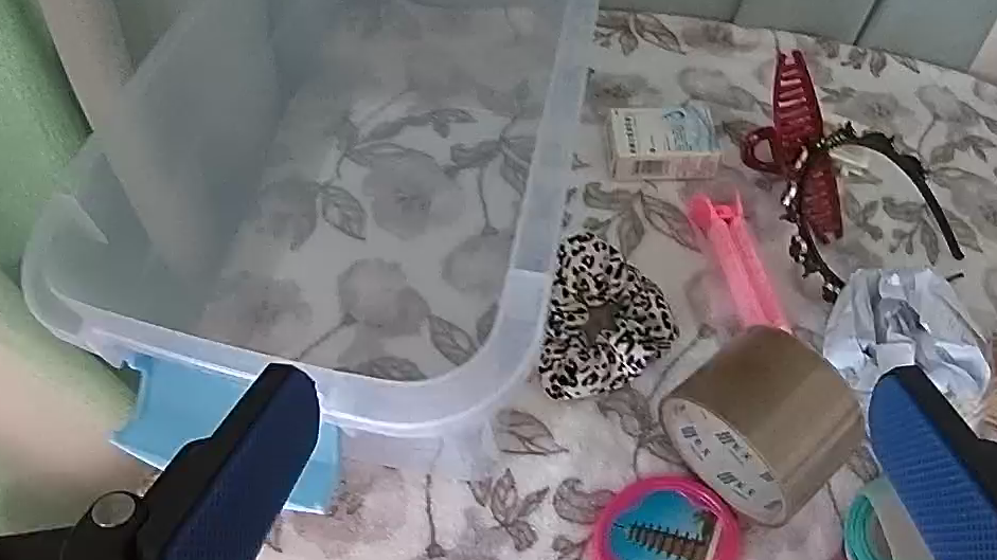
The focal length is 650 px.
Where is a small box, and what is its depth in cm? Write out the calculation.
Position in the image: (659, 145)
Endpoints: (608, 147), (718, 139)
Apparent size = sqrt((718 - 608)^2 + (147 - 139)^2) = 110 px
Actual size ≈ 7.4 cm
Distance = focal length * actual size / apparent size = 650 * 7.4 / 110 = 43.7 cm
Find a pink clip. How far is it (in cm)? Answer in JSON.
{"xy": [739, 262], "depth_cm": 36.4}
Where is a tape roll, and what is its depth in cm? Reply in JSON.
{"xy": [770, 426], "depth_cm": 24.3}
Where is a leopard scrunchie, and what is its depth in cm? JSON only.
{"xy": [606, 320], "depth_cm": 33.9}
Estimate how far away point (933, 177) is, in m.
0.437
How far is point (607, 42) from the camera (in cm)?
49.9
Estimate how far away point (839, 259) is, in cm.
38.6
